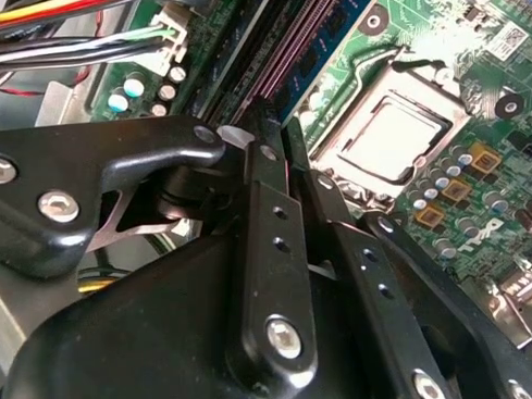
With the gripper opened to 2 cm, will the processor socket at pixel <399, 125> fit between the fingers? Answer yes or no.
No.
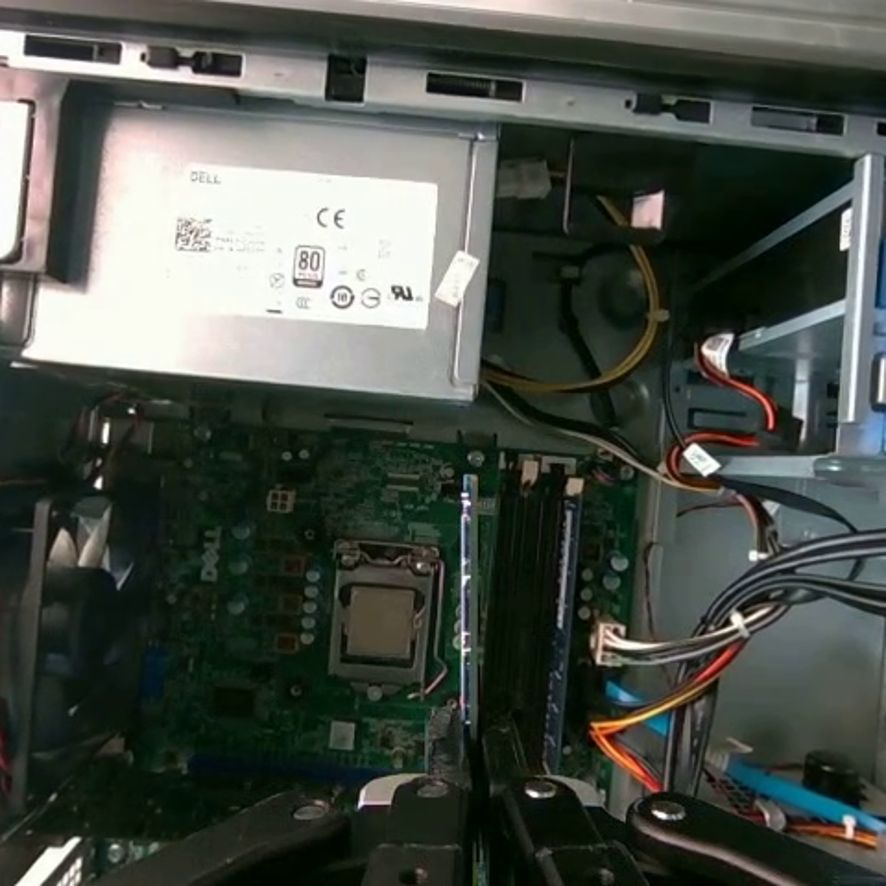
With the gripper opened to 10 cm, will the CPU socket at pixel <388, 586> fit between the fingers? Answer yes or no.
Yes.
